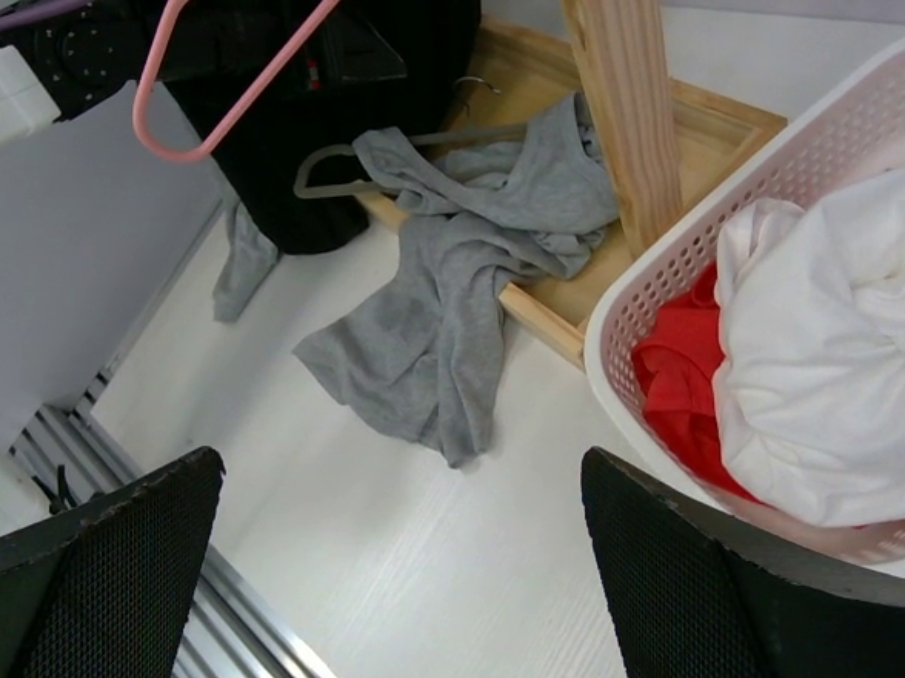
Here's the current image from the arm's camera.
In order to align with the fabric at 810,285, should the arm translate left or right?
right
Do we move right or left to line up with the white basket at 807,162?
right
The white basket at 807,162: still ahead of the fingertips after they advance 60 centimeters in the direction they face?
No
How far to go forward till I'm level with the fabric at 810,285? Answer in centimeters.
15.9
